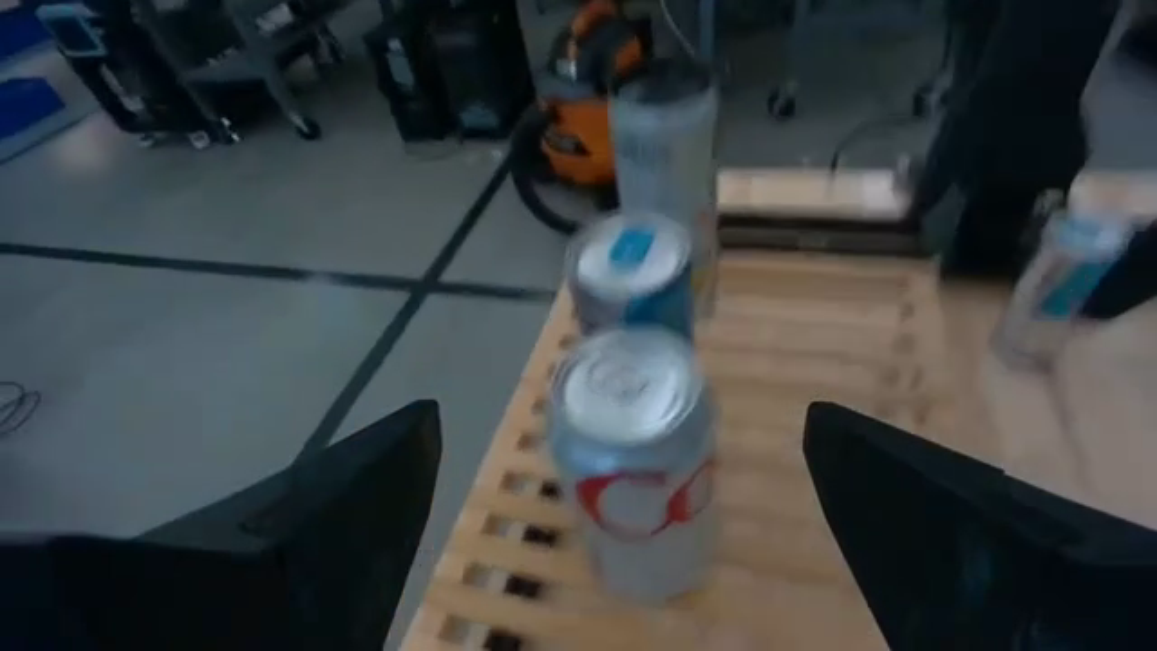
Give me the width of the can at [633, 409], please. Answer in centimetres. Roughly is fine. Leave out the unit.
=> 5
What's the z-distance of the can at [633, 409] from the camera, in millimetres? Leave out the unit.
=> 199
